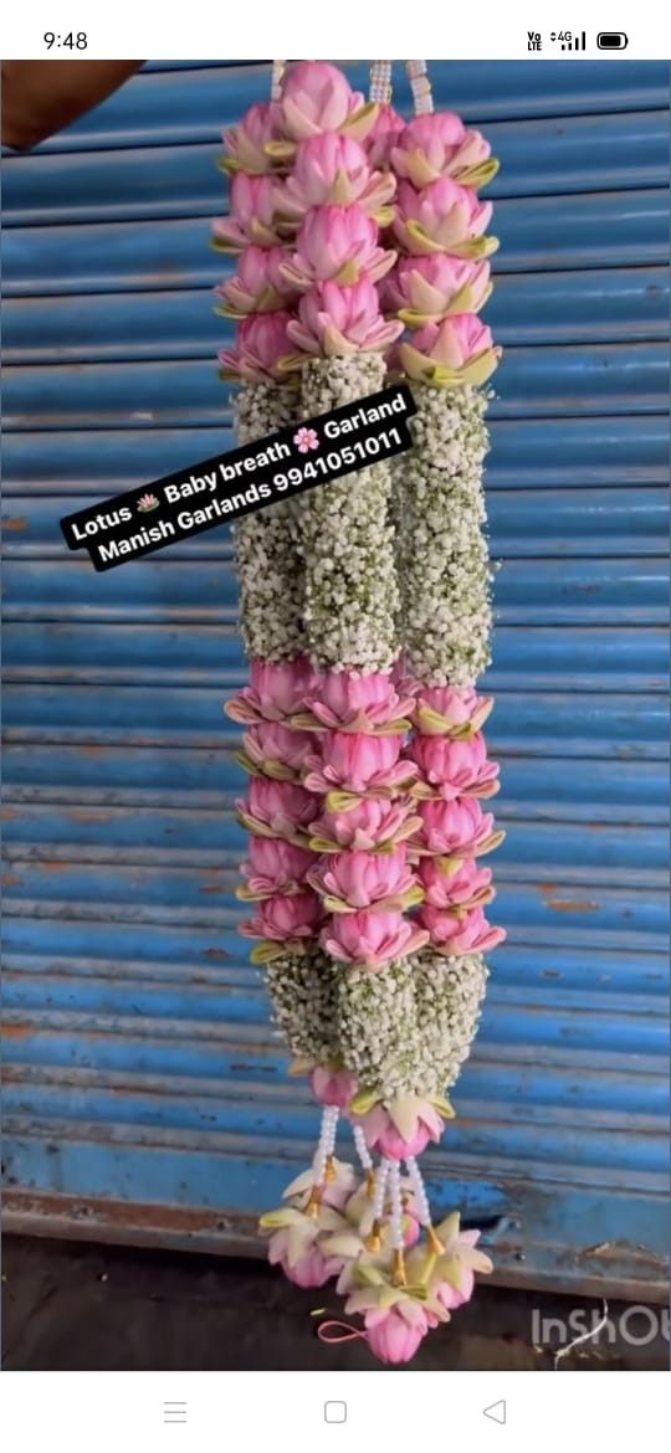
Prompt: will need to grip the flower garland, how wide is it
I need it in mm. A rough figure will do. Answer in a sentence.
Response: To fit around the flower garland, the fingers should spread 168 mm.

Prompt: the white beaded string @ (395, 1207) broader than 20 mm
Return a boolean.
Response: False

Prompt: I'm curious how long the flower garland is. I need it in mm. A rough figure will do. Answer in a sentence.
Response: The real-world length of the flower garland comes to approximately 953 mm.

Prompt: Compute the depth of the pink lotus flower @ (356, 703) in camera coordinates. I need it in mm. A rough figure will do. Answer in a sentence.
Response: From the lens, the pink lotus flower @ (356, 703) is about 952 mm away.

